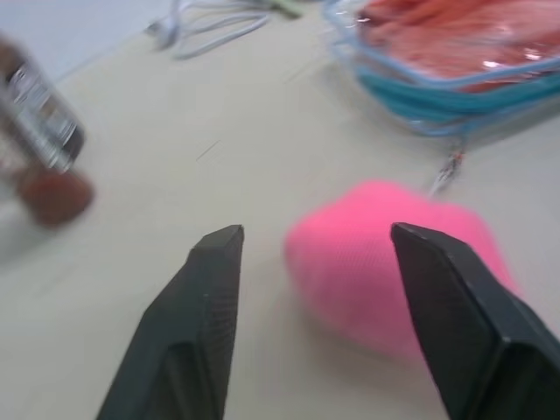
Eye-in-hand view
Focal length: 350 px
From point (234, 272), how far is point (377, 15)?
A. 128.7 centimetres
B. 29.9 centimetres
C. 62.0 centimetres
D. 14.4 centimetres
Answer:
B
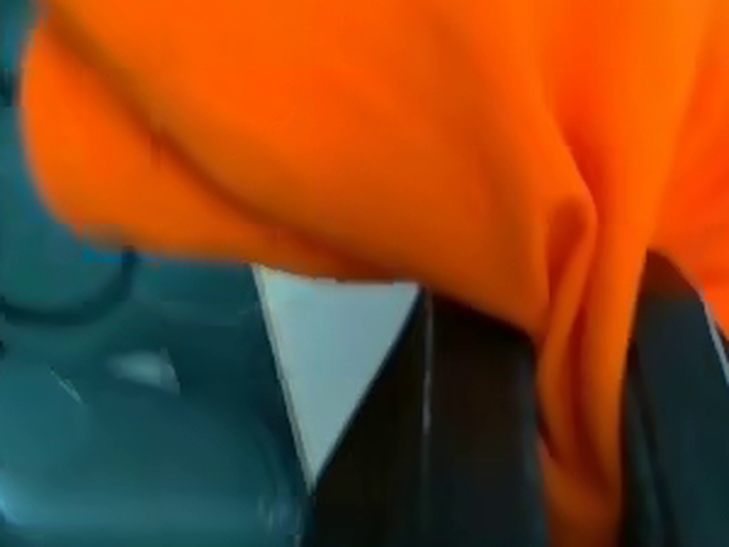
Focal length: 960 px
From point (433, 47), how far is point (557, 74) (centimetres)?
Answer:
0.9 centimetres
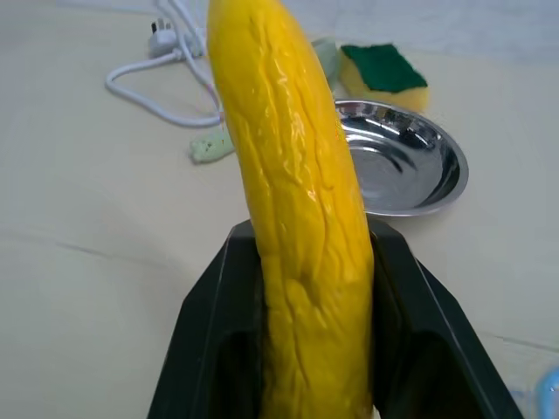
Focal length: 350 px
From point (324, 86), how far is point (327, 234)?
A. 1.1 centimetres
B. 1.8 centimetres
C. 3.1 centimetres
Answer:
C
